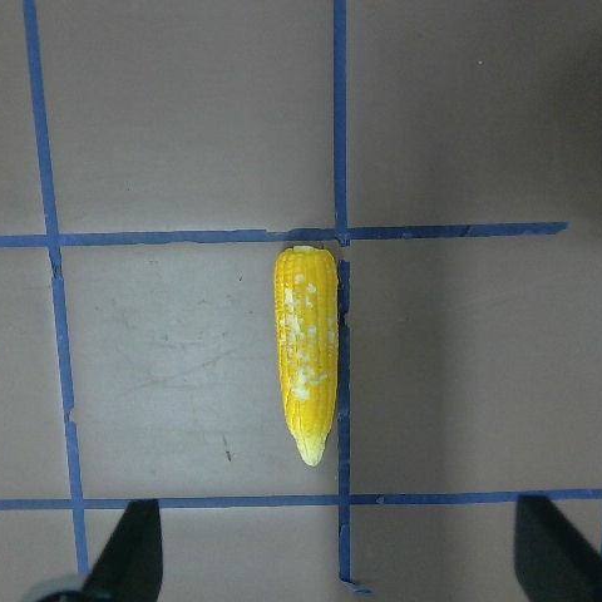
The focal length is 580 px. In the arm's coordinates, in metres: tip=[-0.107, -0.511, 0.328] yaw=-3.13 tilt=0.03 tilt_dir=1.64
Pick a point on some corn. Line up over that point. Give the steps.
Corn: pixel (305, 275)
Going straight down, the gripper lands at: (306, 327)
Error right in the image ≈ 0.000 m
Error up in the image ≈ 0.039 m
Image right, in the arm's axes = (cos(yaw), sin(yaw)) = (cos(-3.13), sin(-3.13)) = (-1.000, -0.012)
Image up, in the arm's axes = (-sin(yaw), cos(yaw)) = (0.012, -1.000)
Move = error right × image right + error up × image up = 0.000 × (-1.000, -0.012) + 0.039 × (0.012, -1.000) = (0.000, -0.039) m
Target = tip + move = (-0.107, -0.511) + (0.000, -0.039) = (-0.107, -0.550) m
Length of the move = √(0.000² + (-0.039)²) = 0.039 m
Already lined up (within 0.02 m)? 0.039 ≥ 0.02, so no
